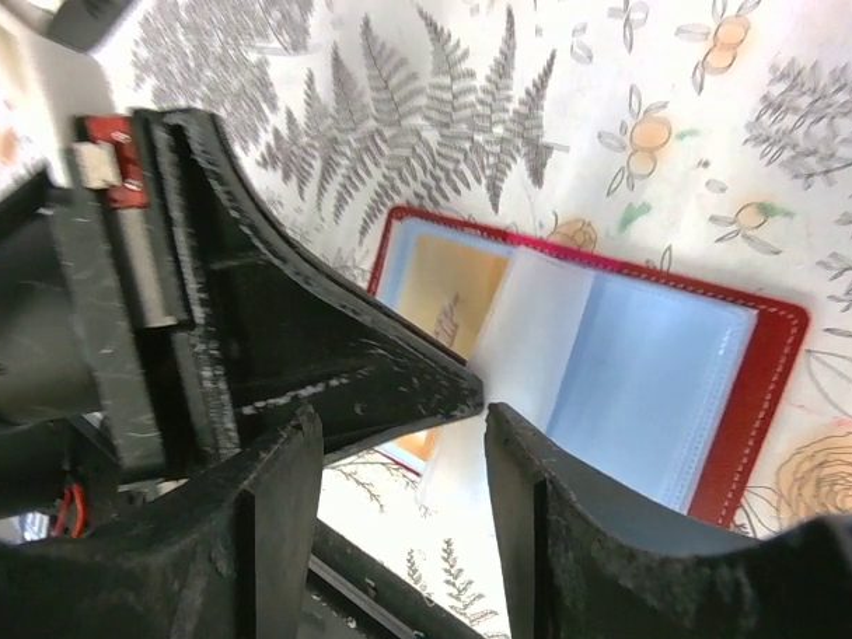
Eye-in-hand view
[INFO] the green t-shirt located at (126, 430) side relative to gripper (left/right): no green t-shirt visible
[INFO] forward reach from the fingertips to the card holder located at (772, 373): 3cm
